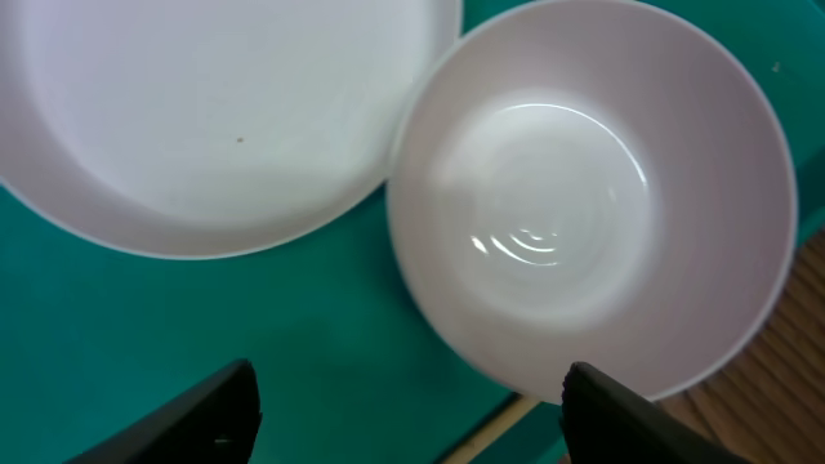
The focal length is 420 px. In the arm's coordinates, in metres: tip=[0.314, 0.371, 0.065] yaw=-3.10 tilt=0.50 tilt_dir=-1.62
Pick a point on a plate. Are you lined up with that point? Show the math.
Plate: at (199, 116)
Where the gripper would land: (400, 331)
Gap right in the image ≈ -0.081 m
Gap up in the image ≈ 0.084 m
Image right, in the arm's axes = (cos(yaw), sin(yaw)) = (cos(-3.10), sin(-3.10)) = (-0.999, -0.042)
Image up, in the arm's axes = (-sin(yaw), cos(yaw)) = (0.042, -0.999)
Move = gap right · image right + gap up · image up = -0.081 · (-0.999, -0.042) + 0.084 · (0.042, -0.999) = (0.084, -0.081) m
Goal = tip + move = (0.314, 0.371) + (0.084, -0.081) = (0.398, 0.290) m
Length of the move = √(0.084² + (-0.081)²) = 0.117 m
Lined up (within 0.02 m)? 0.117 ≥ 0.02, so no
